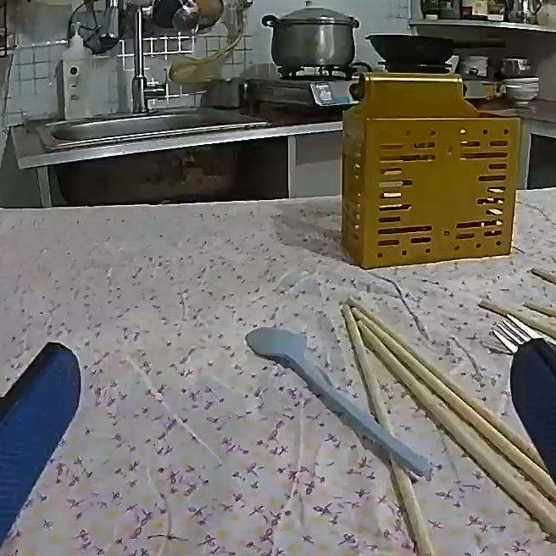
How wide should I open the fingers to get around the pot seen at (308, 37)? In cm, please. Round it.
about 23 centimeters
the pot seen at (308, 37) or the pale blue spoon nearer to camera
the pale blue spoon
